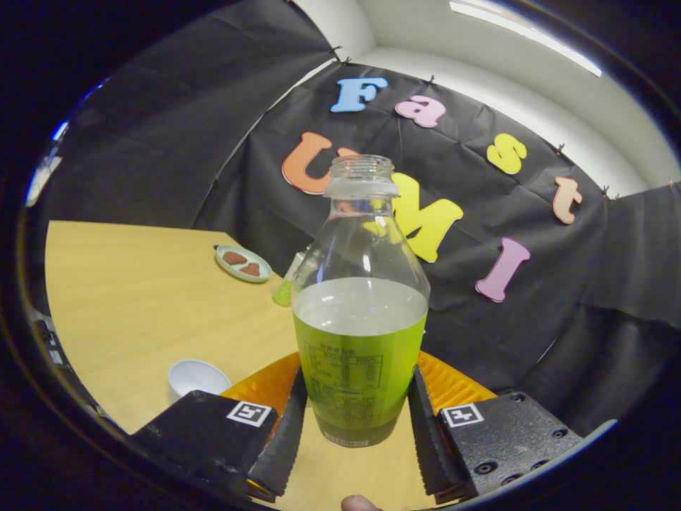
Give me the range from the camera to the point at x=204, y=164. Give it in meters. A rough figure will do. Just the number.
0.81
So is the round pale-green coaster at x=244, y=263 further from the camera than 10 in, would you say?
Yes
